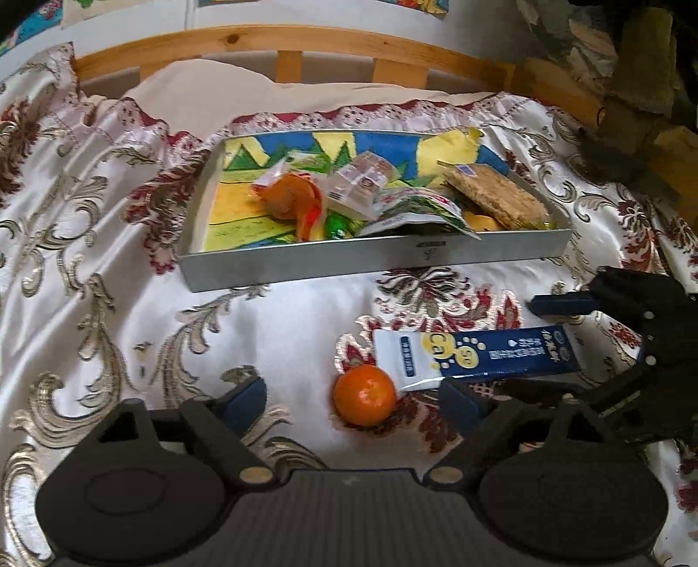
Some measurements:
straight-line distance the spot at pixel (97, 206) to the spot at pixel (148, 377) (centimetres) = 17.1
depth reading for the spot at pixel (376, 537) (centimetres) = 4.3
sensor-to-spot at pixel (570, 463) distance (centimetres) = 5.4
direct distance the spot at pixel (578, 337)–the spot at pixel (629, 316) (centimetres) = 6.1
